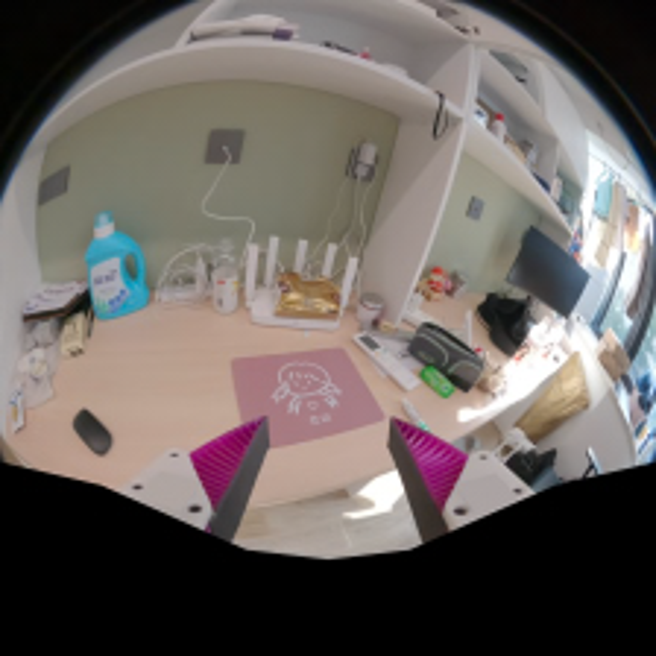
Is point (297, 390) more distant from the camera than 0.4 meters?
=> yes
Is point (516, 440) more distant from the camera than 2 meters?
=> no
Is point (153, 417) more distant from the camera than 0.5 meters?
=> no
Is point (472, 294) more distant from the camera than 0.6 meters?
=> yes
Is point (265, 153) more distant from the camera than 0.87 meters?
=> no
Is point (215, 297) more distant from the camera than 1.4 meters?
=> no
